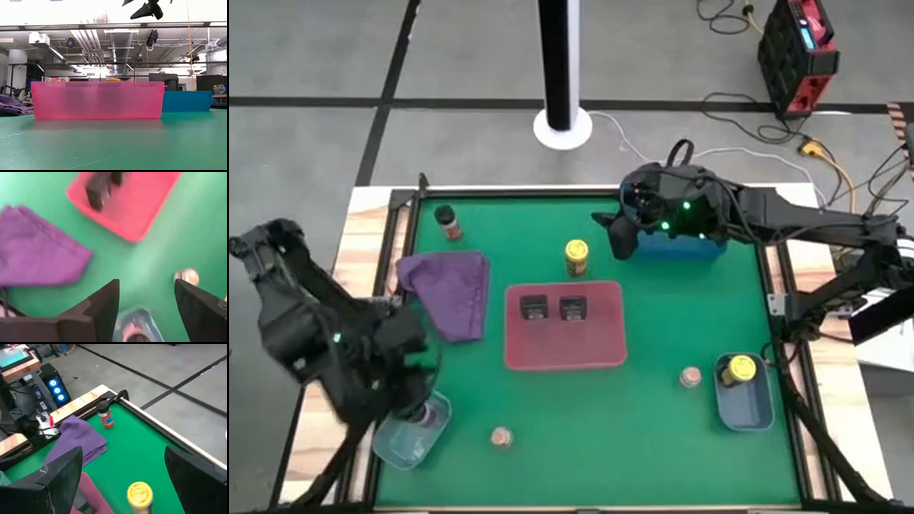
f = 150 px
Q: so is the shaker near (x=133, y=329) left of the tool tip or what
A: yes
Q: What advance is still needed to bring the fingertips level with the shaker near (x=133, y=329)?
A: about 115mm
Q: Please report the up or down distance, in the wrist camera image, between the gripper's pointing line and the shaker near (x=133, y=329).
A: down by 157mm
